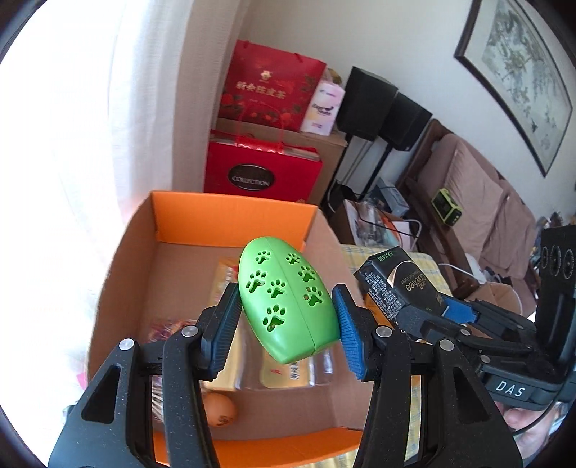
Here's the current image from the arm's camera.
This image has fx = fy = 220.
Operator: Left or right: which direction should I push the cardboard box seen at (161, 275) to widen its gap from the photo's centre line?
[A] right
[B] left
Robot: [B]
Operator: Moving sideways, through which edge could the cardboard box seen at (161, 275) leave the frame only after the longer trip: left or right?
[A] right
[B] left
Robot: [A]
